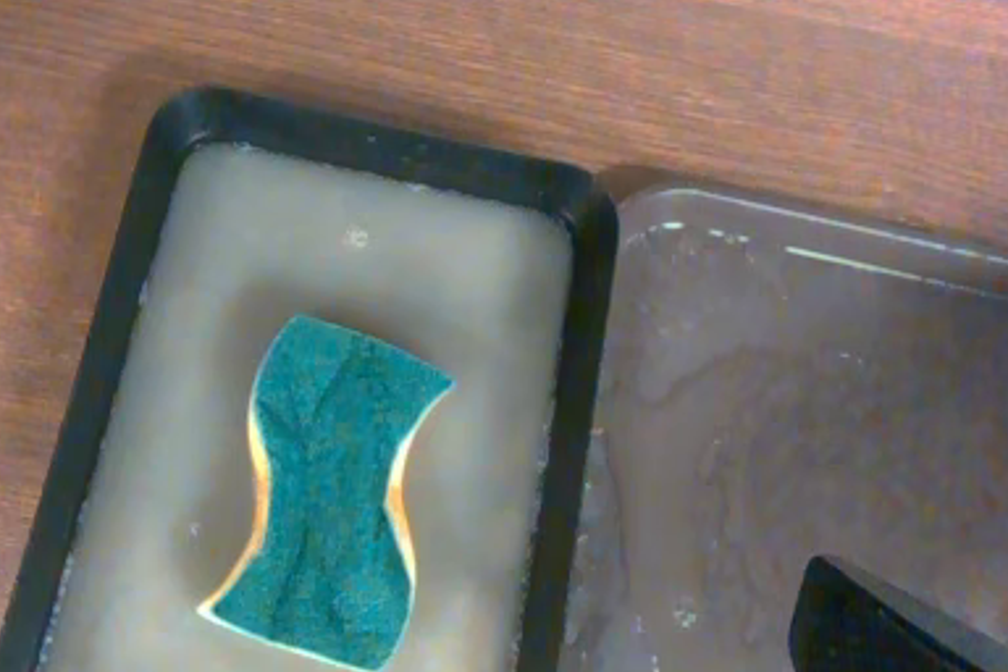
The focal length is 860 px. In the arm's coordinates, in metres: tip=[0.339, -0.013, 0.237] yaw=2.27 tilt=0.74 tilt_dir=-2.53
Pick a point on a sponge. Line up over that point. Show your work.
Sponge: at (316, 591)
Where the gripper would land: (327, 574)
Error right in the image ≈ -0.004 m
Error up in the image ≈ -0.006 m
Image right, in the arm's axes = (cos(yaw), sin(yaw)) = (cos(2.27), sin(2.27)) = (-0.644, 0.765)
Image up, in the arm's axes = (-sin(yaw), cos(yaw)) = (-0.765, -0.644)
Move = error right · image right + error up · image up = -0.004 · (-0.644, 0.765) + (-0.006) · (-0.765, -0.644) = (0.007, 0.001) m
Goal = tip + move = (0.339, -0.013) + (0.007, 0.001) = (0.346, -0.012) m
Distance to move = √(0.007² + 0.001²) = 0.007 m
Lined up already (within 0.02 m)? 0.007 < 0.02, so yes
